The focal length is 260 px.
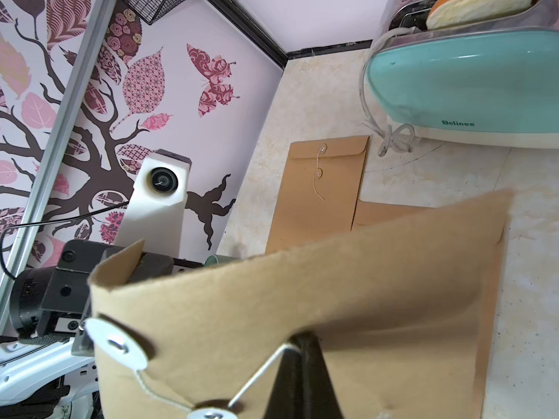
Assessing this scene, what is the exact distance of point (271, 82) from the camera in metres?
0.88

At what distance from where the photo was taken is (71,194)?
654 mm

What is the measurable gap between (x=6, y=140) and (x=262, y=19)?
0.66 metres

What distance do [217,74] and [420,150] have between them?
2.012 feet

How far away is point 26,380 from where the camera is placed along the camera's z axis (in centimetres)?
31.5

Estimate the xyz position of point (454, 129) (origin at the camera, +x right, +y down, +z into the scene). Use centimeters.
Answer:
(26.9, -11.5, 37.0)

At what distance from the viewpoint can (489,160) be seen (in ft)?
1.19

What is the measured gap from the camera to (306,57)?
75.9 cm

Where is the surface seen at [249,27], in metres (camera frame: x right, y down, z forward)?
(-0.087, -0.506, 0.765)

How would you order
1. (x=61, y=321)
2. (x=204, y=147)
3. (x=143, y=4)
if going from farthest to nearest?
(x=204, y=147) > (x=143, y=4) > (x=61, y=321)

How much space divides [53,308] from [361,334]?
208 millimetres

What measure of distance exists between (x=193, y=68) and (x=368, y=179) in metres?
0.57

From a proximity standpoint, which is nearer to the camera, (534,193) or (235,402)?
(235,402)

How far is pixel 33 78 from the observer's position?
563 mm

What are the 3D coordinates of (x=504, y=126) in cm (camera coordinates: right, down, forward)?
(29.7, -10.3, 31.3)

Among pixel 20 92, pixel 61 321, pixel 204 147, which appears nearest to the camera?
pixel 61 321

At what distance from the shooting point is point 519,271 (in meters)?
0.31

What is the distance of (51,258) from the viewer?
0.67 metres

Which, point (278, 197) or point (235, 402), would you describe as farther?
point (278, 197)

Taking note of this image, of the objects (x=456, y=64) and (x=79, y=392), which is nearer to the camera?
(x=456, y=64)

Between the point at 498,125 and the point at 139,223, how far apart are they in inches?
17.02

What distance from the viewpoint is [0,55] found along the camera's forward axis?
0.53 metres

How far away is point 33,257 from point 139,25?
0.57 metres
